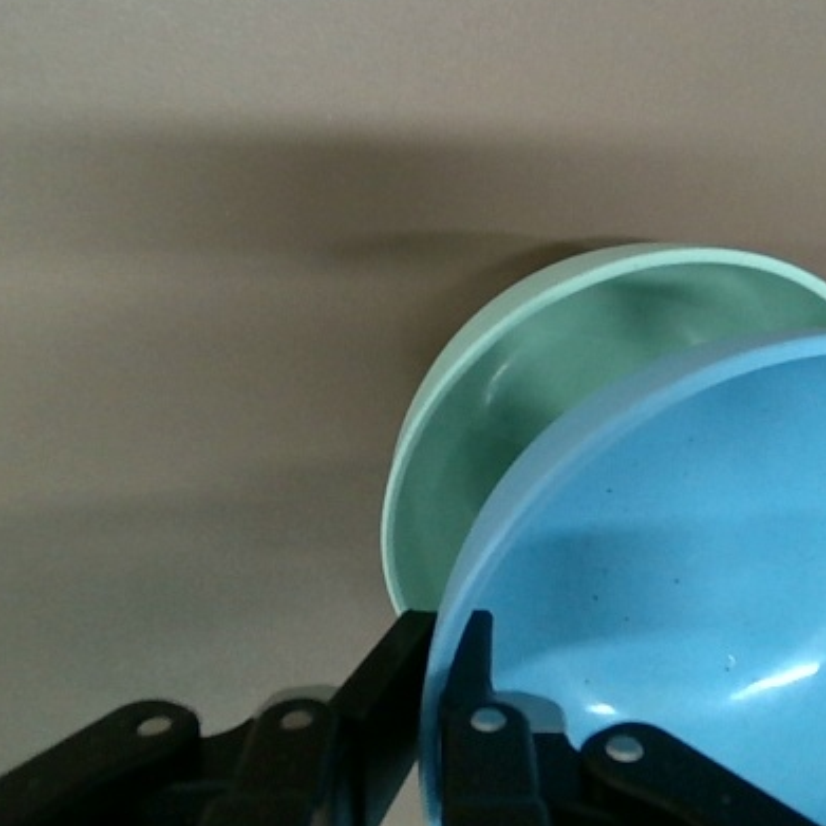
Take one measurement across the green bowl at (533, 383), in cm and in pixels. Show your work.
Physical size ~ 11.3 cm
Edges: (382, 506), (767, 257)
Size in the image = sqrt((767 - 382)**2 + (506 - 257)**2) = 459 px
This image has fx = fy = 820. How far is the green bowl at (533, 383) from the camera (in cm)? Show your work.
Depth = focal length * physical size / size in the image = 820 * 11.3 / 459 = 20.2 cm
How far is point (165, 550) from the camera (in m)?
0.239
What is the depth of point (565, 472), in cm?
13.5
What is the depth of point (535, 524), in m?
0.157
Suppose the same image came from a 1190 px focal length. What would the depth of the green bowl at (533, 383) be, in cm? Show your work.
Depth = focal length * physical size / size in the image = 1190 * 11.3 / 459 = 29.3 cm
